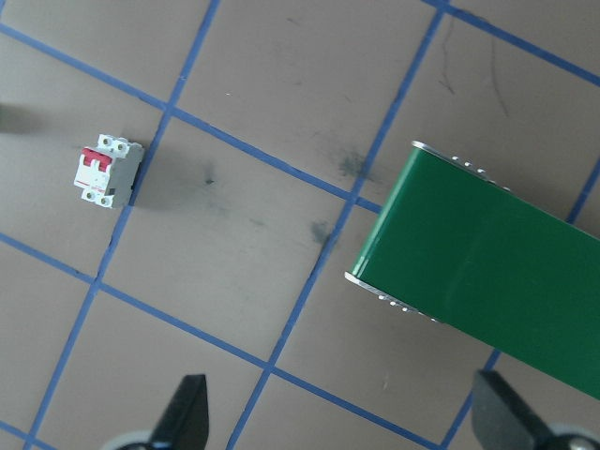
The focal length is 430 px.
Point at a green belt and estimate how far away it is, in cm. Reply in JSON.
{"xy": [487, 262], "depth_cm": 45.3}
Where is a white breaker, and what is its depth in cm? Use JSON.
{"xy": [105, 172], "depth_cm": 46.6}
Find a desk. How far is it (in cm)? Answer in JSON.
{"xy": [243, 235], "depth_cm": 53.5}
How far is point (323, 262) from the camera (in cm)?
53.4
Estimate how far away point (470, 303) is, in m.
0.458
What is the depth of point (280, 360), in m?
0.549
